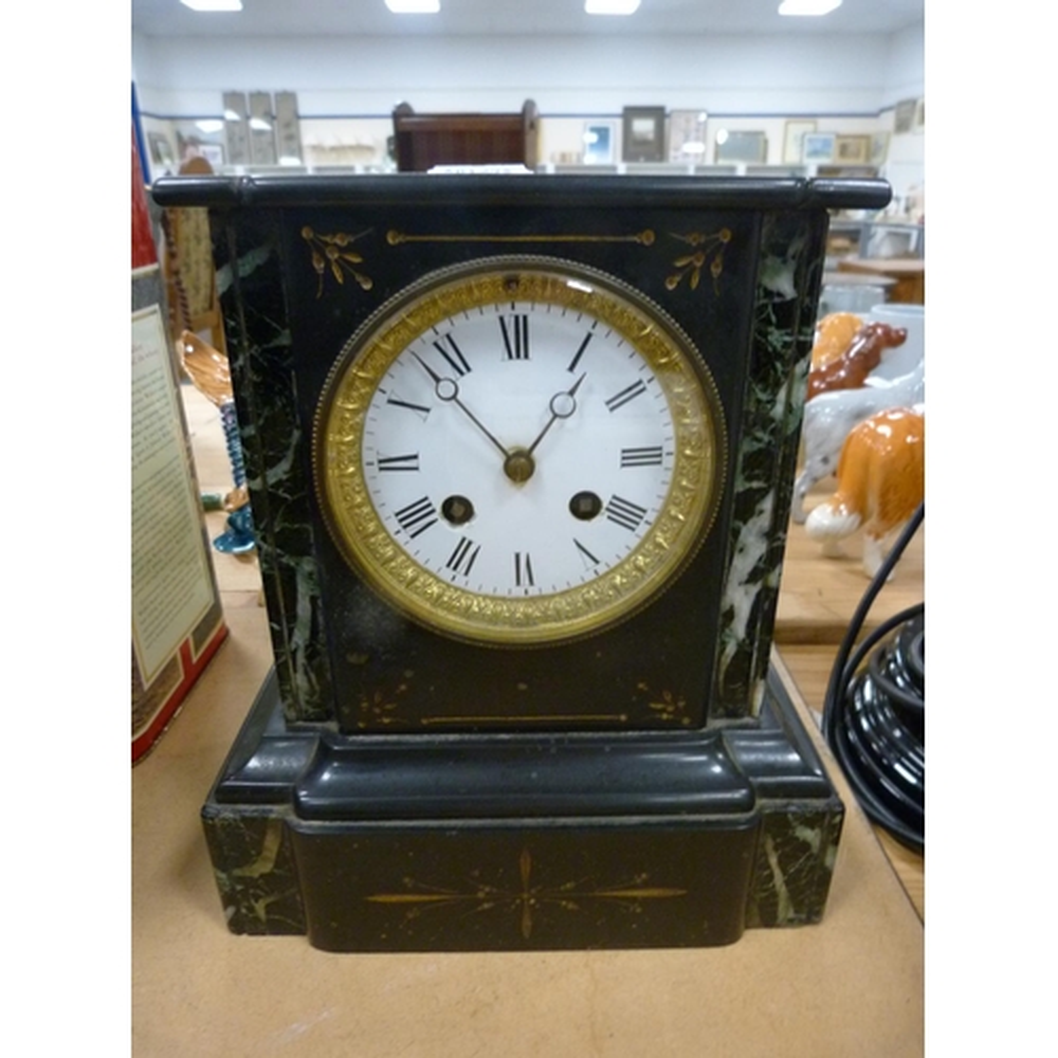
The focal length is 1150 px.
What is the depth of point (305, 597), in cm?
38.7
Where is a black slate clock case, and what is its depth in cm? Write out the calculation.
Pixel: (542, 728)
Edge pixels: (517, 176), (523, 944)
Size in the image = √((523 − 517)² + (944 − 176)²) = 768 px
Real size ≈ 26.0 cm
Distance = focal length × real size / size in the image = 1150 × 26.0 / 768 = 38.9 cm
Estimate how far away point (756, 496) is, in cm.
37.7
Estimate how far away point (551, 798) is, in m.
0.39
